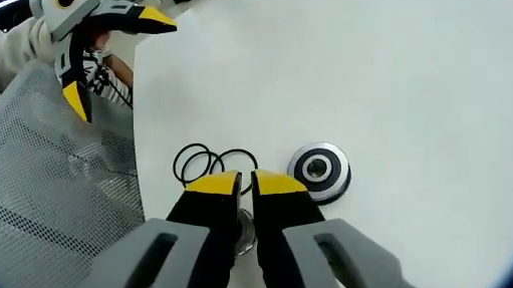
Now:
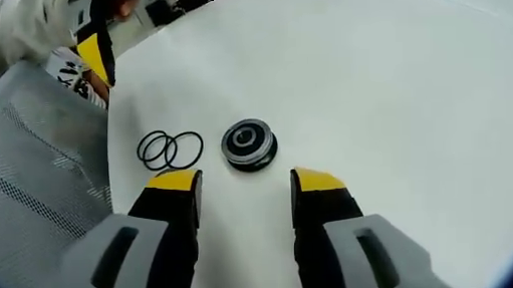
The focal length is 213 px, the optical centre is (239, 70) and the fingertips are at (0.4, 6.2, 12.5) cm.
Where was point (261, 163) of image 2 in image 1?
[335, 198]
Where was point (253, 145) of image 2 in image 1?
[329, 179]
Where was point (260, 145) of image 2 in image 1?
[337, 179]
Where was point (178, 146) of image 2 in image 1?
[224, 165]
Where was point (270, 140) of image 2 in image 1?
[346, 172]
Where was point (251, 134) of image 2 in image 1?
[325, 166]
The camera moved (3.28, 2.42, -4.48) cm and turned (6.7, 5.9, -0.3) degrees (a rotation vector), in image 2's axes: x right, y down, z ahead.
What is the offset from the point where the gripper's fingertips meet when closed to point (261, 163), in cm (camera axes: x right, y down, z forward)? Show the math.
In image 1: (335, 198)
Lens distortion: too large to triangulate
Depth ~ 14.7 cm
Right of the camera ~ 1.6 cm
Down from the camera ~ 6.9 cm
From the fingertips = (right, down, depth) - fingertips = (1.6, 6.9, 14.7) - (0.4, 6.2, 12.5) = (1.2, 0.7, 2.2) cm
Is that point where the fingertips would close? no
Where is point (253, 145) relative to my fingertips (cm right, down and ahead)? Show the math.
In image 1: (329, 179)
Lens distortion: too large to triangulate
Depth ~ 15.2 cm
Right of the camera ~ 1.0 cm
Down from the camera ~ 5.6 cm
From the fingertips = (right, down, depth) - fingertips = (1.0, 5.6, 15.2) - (0.4, 6.2, 12.5) = (0.6, -0.6, 2.7) cm
Is that point where the fingertips would close? no
